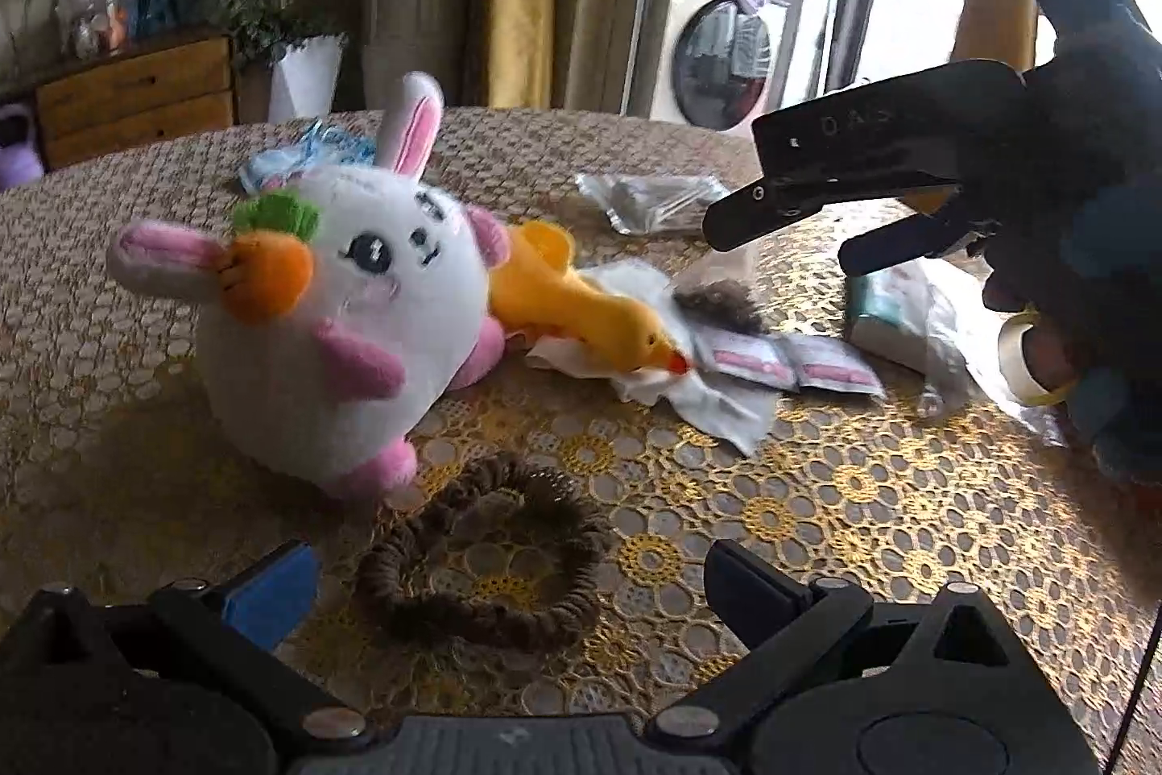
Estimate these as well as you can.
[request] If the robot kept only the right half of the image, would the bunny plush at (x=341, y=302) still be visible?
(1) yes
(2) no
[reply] (2) no
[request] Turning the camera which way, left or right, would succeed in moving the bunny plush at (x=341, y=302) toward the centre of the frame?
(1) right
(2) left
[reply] (2) left
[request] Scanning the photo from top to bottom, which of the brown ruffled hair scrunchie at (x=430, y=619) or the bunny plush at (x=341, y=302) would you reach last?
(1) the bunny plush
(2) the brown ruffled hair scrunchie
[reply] (2) the brown ruffled hair scrunchie
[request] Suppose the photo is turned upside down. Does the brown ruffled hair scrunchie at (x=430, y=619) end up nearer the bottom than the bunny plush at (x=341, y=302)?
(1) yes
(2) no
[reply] (2) no
